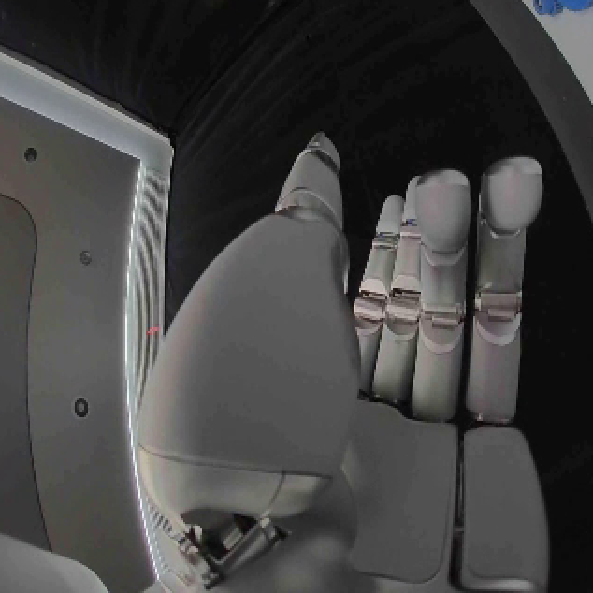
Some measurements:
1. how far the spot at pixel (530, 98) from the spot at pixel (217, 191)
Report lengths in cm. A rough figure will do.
It comes to 97cm.
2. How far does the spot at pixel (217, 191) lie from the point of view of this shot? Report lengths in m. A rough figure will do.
Close to 0.91m.
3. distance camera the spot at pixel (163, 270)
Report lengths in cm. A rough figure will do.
About 123cm from the camera.
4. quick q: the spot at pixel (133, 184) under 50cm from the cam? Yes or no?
No.
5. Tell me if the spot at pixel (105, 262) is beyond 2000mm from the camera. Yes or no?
No.
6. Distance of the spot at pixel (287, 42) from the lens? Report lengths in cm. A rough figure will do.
Maybe 69cm.
